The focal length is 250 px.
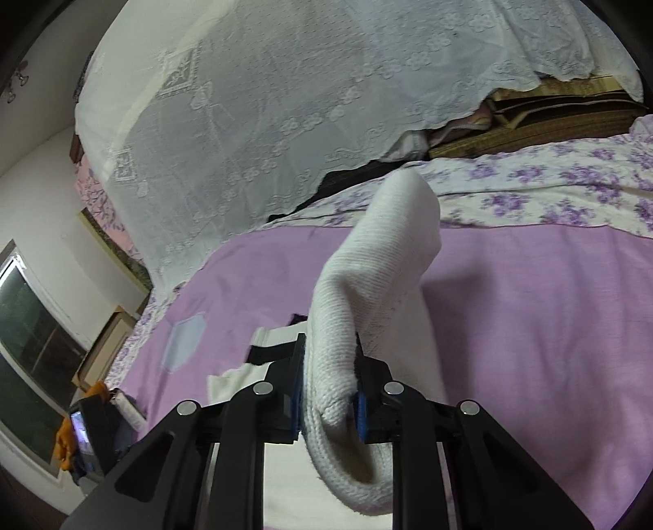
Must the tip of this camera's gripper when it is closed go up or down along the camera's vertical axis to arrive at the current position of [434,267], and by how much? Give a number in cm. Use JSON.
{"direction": "up", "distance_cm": 4.8}

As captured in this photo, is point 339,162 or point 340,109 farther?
point 339,162

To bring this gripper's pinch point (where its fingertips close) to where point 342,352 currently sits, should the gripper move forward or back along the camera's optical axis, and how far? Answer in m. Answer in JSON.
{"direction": "back", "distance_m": 0.032}

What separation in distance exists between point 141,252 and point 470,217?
1.19 metres

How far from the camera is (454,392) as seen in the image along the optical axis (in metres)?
0.16

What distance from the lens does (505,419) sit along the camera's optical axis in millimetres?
122

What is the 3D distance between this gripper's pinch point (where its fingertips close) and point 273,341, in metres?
0.19

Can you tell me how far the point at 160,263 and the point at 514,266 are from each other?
1.13 meters

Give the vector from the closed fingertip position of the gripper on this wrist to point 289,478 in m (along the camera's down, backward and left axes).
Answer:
(0.142, -0.040, 0.036)

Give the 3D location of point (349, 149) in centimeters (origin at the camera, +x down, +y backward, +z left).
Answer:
(-30.0, -53.4, -4.9)

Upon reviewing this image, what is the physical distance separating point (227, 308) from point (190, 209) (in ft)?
1.59

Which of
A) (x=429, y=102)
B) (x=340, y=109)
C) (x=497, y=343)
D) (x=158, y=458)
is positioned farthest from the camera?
(x=340, y=109)

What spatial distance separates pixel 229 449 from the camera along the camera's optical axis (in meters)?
0.05

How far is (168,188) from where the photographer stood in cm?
69.5

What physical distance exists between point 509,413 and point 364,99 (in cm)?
56.6

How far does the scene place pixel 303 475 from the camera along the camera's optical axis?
167 mm

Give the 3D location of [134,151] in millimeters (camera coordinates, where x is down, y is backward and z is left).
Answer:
(-443, -599, 681)

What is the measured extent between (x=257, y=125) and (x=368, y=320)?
60.2 centimetres

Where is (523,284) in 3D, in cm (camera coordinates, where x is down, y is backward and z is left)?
(0.6, -18.6, -18.4)

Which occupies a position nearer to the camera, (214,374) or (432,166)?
(214,374)

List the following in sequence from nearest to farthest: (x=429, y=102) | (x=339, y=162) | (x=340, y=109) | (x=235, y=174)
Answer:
(x=429, y=102) → (x=340, y=109) → (x=339, y=162) → (x=235, y=174)

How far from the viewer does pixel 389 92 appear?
399 millimetres

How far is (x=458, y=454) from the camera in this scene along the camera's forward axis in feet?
0.17

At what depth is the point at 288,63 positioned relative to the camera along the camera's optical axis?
0.40 m

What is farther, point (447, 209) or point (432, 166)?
point (432, 166)

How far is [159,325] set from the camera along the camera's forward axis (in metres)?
0.66

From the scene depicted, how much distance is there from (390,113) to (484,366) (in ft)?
1.63
